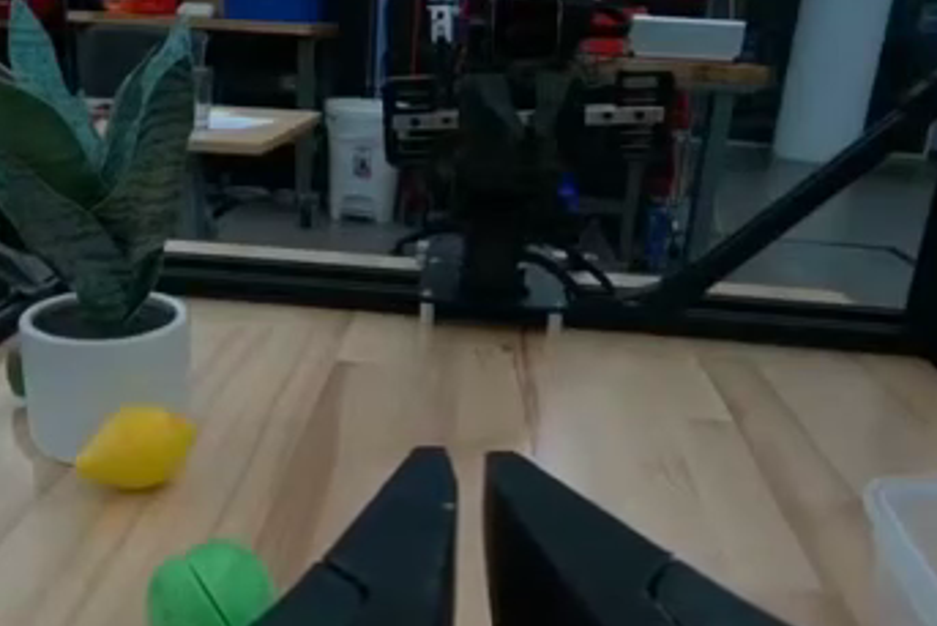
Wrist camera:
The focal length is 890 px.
Looking at the green fruit seen at 208,594, you'd find the gripper off to the right in this shot.
For the green fruit seen at 208,594 versus the yellow lemon in the camera frame, the vertical direction is down.
Vertical direction of the spiky potted plant from the green fruit seen at 208,594 in the frame: up
